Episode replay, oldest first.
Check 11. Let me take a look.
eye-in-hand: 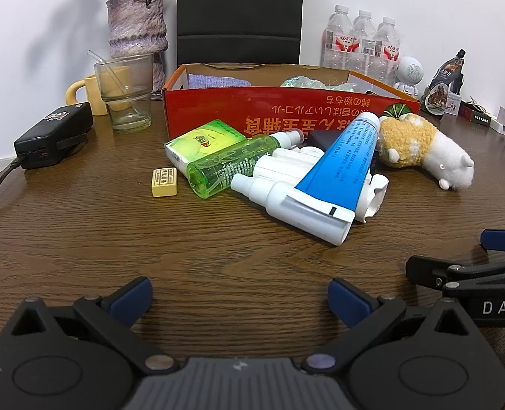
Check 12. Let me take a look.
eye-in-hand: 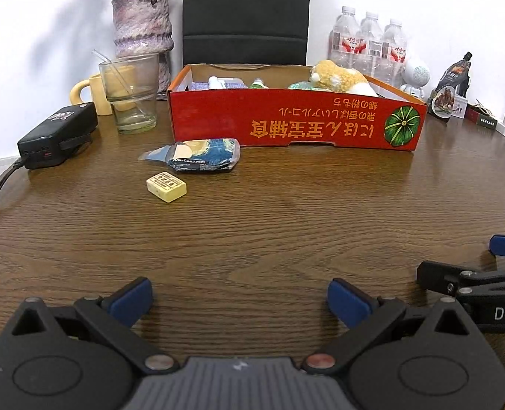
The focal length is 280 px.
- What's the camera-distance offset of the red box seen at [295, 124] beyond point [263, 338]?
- Behind point [263, 338], at a greater camera distance, sits the red box seen at [295, 124], by 6.6 in.
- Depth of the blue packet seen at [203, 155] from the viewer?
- The camera sees the blue packet seen at [203, 155] at a depth of 10.5 in.
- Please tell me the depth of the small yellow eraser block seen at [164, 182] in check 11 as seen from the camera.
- The distance from the camera to the small yellow eraser block seen at [164, 182] in check 11 is 8.8 in.
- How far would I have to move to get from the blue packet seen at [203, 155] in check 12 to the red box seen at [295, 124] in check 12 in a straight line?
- The red box seen at [295, 124] in check 12 lies at a distance from the blue packet seen at [203, 155] in check 12 of about 4.3 in.
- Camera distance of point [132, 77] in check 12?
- The camera sees point [132, 77] in check 12 at a depth of 12.0 in.
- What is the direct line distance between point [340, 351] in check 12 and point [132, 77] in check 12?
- The distance of point [340, 351] in check 12 from point [132, 77] in check 12 is about 14.3 in.
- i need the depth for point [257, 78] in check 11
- Measured from the camera, point [257, 78] in check 11 is 18.5 in away.
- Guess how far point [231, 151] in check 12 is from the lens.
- Measured from the camera, point [231, 151] in check 12 is 10.7 in away.
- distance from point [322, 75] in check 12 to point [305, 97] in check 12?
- Measured point to point, point [322, 75] in check 12 and point [305, 97] in check 12 are 6.0 in apart.
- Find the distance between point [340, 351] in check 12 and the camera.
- The depth of point [340, 351] in check 12 is 2.5 in.
